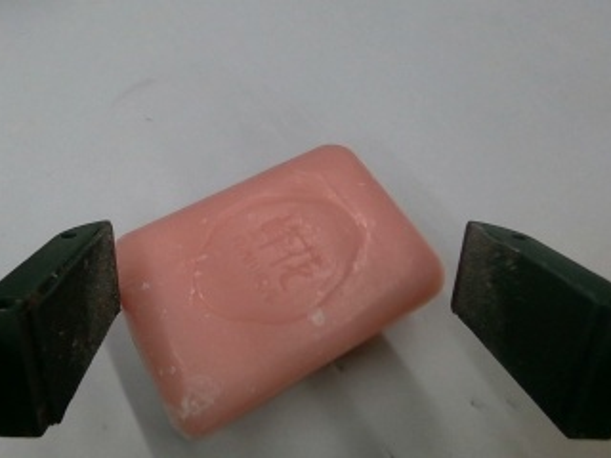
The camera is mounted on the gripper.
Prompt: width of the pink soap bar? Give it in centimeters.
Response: ~5.1 centimeters

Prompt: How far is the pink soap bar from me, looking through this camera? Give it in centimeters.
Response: ~10.2 centimeters

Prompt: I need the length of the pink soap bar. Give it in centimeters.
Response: ~7.5 centimeters

